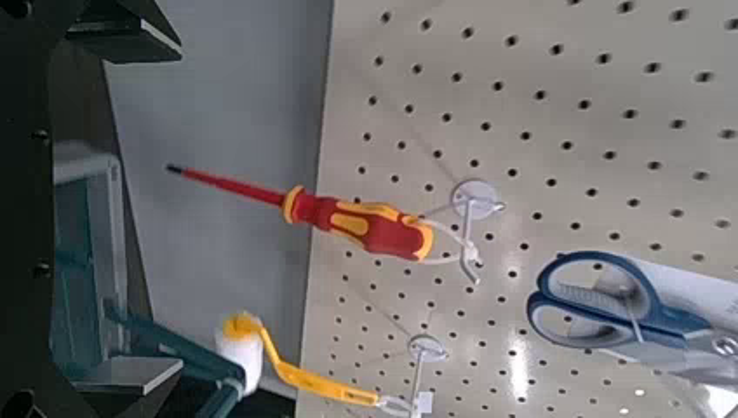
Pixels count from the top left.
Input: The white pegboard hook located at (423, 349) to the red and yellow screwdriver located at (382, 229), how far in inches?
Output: Approximately 7.9 in.
